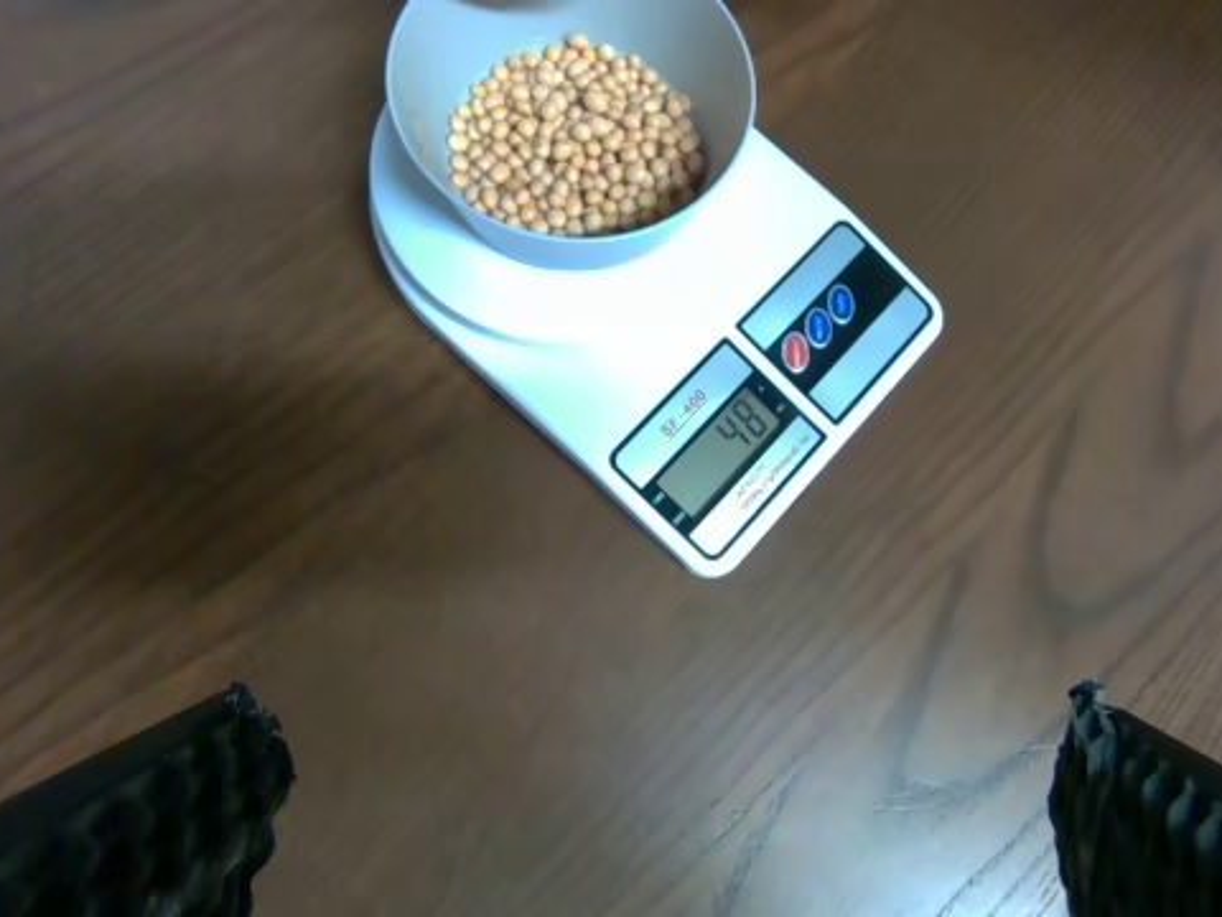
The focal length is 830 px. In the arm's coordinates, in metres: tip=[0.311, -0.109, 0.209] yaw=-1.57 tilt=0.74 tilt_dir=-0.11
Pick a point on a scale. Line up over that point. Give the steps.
Scale: at (594, 383)
Going straight down, the gripper lands at: (609, 713)
Offset right in the picture ≈ -0.011 m
Offset up in the picture ≈ 0.118 m
Picture right, in the arm's axes = (cos(yaw), sin(yaw)) = (cos(-1.57), sin(-1.57)) = (0.001, -1.000)
Picture up, in the arm's axes = (-sin(yaw), cos(yaw)) = (1.000, 0.001)
Move = offset right × picture right + offset up × picture up = -0.011 × (0.001, -1.000) + 0.118 × (1.000, 0.001) = (0.118, 0.011) m
New position = tip + move = (0.311, -0.109) + (0.118, 0.011) = (0.429, -0.098) m
Distance to move = √(0.118² + 0.011²) = 0.119 m
Lined up already (within 0.02 m)? 0.119 ≥ 0.02, so no
